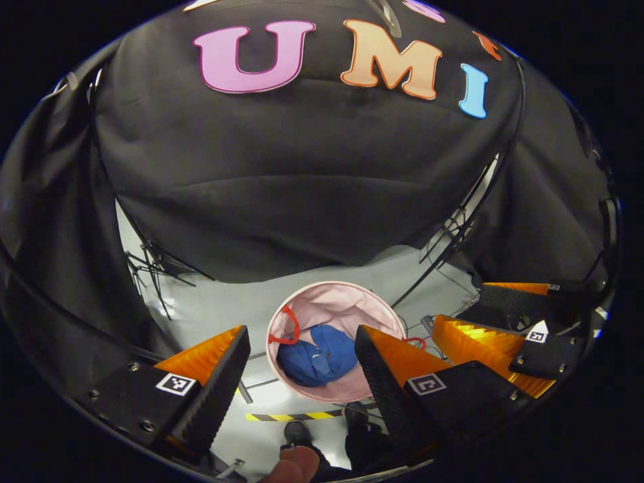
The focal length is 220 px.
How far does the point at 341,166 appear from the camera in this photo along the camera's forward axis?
0.60 metres

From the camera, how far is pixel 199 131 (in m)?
0.41

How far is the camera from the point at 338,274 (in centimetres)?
109.9

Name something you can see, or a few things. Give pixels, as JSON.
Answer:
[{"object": "pink hamper", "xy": [337, 302]}, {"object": "blue clothes", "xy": [316, 354]}]

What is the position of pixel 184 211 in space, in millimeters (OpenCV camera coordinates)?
(-445, -115, 593)

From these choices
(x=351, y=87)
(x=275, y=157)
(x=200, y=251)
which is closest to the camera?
(x=351, y=87)

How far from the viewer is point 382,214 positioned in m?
0.79

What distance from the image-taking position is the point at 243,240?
0.78m

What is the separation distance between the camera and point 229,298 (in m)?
1.08

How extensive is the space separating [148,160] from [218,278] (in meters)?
0.77

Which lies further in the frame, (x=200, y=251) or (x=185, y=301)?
(x=185, y=301)

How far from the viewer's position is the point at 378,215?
31.13 inches

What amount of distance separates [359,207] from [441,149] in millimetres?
376

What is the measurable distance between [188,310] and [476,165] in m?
1.54

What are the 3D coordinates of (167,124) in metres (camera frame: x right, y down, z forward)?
(-0.376, -0.342, 0.355)

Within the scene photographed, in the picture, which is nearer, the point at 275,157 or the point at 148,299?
the point at 275,157

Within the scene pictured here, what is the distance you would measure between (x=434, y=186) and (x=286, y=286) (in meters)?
0.90

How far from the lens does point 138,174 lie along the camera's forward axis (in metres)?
0.42
